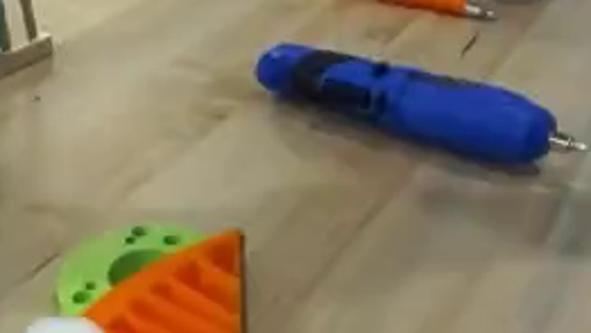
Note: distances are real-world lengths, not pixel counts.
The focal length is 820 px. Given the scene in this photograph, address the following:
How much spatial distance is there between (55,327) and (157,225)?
29.8 centimetres

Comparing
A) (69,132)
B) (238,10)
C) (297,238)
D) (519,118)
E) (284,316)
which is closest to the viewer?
(284,316)

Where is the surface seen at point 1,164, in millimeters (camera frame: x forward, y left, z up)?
(526, 191, 2)

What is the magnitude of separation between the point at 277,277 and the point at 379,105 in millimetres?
161

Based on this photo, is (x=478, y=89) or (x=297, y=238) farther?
(x=478, y=89)

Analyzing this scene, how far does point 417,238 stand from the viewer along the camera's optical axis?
1.555 feet

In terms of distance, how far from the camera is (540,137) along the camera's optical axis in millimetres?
512

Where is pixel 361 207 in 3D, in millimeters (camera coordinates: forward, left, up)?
(498, -39, -25)

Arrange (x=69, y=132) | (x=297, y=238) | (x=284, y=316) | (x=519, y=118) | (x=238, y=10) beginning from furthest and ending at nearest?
(x=238, y=10) → (x=69, y=132) → (x=519, y=118) → (x=297, y=238) → (x=284, y=316)

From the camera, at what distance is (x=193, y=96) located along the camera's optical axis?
0.610 metres

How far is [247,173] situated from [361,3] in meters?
0.299

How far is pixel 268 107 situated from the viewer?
596 millimetres

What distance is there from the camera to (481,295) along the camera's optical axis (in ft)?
1.427

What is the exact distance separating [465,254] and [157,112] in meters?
0.247

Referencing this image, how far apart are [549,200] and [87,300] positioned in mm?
284

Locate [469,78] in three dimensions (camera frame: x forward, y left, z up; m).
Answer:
(0.646, -0.132, 0.067)

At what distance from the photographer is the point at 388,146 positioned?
55.9 cm

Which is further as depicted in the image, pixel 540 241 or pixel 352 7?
pixel 352 7

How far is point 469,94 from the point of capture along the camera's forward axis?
0.529 metres

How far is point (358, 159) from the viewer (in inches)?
21.32

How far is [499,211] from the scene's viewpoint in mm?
498

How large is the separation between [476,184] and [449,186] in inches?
0.70
